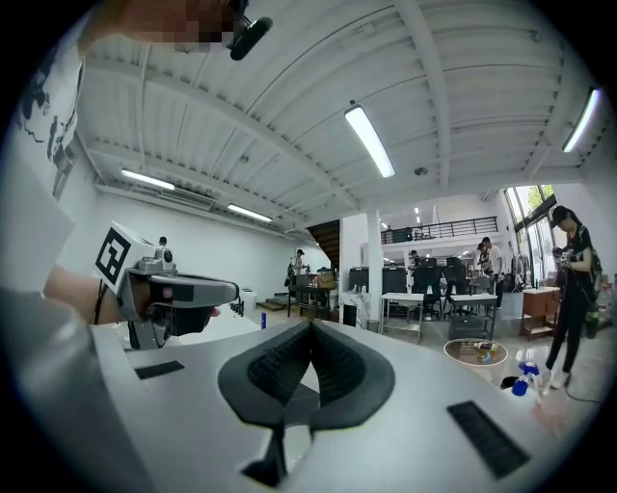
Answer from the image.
[request] is point (263, 223) behind point (435, 304) depth-wise
A) No B) Yes
[reply] B) Yes
[request] Where along the depth axis is point (364, 250), counting from the camera?
A) 8.44 m B) 2.44 m C) 4.53 m D) 15.69 m
[reply] C) 4.53 m
[request] From this vantage point, how far off is point (436, 313)?
A) 2.47 m B) 1.46 m
[reply] A) 2.47 m
[request] Identify whichever of point (409, 198) and point (333, 197) lies farther from the camera.
A) point (333, 197) B) point (409, 198)
[reply] A) point (333, 197)
[request] Range to point (271, 151)?
A) 2.98 m B) 2.10 m C) 4.24 m D) 1.47 m
[reply] B) 2.10 m
[request] how far between point (364, 250) and point (333, 197)
A) 2.07 m B) 3.18 m
[reply] A) 2.07 m
